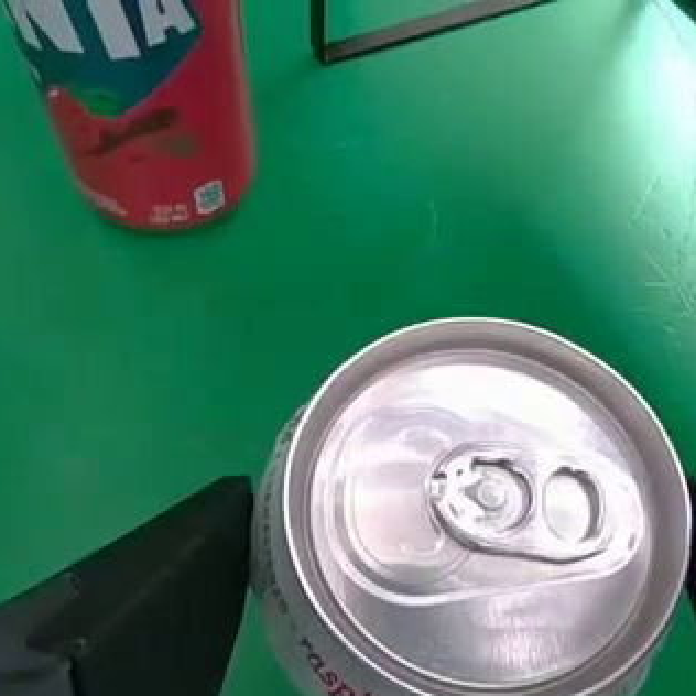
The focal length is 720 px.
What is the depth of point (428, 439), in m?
0.102
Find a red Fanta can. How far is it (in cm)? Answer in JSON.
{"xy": [135, 58], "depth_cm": 19.2}
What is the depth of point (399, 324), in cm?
23.2
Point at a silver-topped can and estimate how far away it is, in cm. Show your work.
Position in the image: (472, 514)
Opposite edges: (274, 457), (664, 631)
Size in pixels = sqrt((664 - 274)^2 + (631 - 457)^2) = 427 px
Physical size: about 5.7 cm
Distance = focal length * physical size / size in pixels = 720 * 5.7 / 427 = 9.6 cm
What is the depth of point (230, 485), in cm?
10.0
